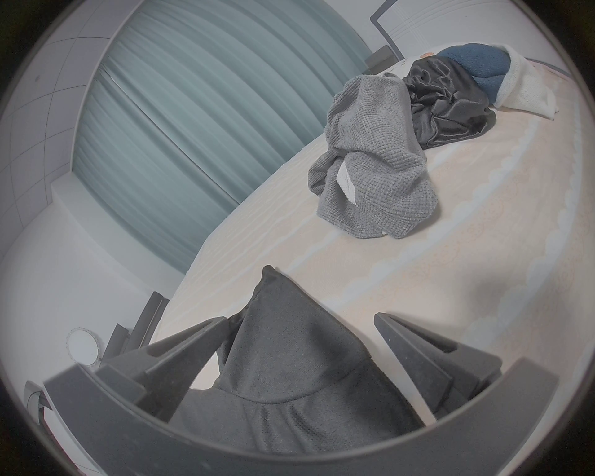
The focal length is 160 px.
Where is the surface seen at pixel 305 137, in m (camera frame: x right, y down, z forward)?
(0.067, -0.767, 1.100)

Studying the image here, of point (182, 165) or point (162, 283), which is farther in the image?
point (162, 283)

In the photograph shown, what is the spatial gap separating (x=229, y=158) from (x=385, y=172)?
4.484 ft

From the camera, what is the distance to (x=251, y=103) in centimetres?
93.9

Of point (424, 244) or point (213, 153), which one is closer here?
point (424, 244)

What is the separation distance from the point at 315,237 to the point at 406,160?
13.9 cm

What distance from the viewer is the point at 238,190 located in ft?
4.42

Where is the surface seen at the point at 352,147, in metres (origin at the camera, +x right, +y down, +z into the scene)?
(0.056, -0.091, 0.144)

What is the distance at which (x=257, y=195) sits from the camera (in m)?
0.81

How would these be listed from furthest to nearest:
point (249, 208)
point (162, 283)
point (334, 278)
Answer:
1. point (162, 283)
2. point (249, 208)
3. point (334, 278)

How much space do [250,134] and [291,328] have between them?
1.34 metres

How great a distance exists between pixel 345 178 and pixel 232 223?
2.419 ft

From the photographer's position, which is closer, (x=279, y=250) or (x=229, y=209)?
(x=279, y=250)

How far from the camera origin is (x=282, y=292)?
0.17 meters

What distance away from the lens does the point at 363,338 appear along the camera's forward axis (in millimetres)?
96

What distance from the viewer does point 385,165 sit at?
12.1 centimetres

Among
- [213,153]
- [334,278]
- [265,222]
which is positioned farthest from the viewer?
[213,153]

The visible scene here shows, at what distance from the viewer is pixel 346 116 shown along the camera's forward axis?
15.3cm

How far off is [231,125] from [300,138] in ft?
1.79

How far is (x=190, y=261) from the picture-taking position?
1.96 m

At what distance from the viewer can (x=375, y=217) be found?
131 millimetres

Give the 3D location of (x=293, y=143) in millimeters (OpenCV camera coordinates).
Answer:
(-23, -725, 1124)

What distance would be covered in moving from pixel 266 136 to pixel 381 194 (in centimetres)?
126.4
